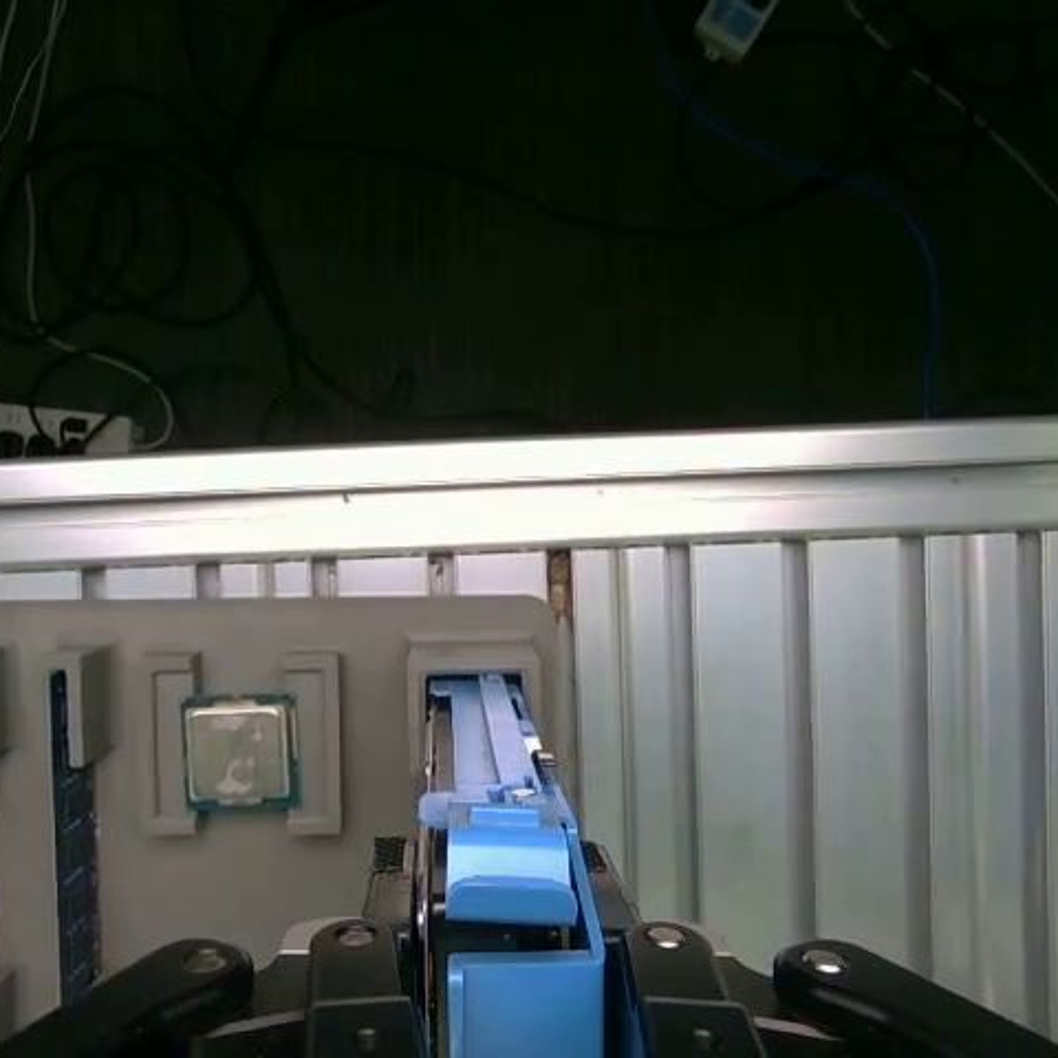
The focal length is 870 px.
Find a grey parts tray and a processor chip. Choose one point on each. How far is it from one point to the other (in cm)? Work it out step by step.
Grey parts tray: pixel (236, 876), depth: about 29.4 cm
Processor chip: pixel (236, 737), depth: about 28.1 cm
Offset across the image: about 5.0 cm
Depth offset = 29.4 - 28.1 = 1.3 cm
Total distance = sqrt(offset across the image^2 + depth offset^2) = sqrt(5.0^2 + 1.3^2) = 5.2 cm
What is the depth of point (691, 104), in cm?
110.9
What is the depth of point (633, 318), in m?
1.118
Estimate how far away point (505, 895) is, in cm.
11.8
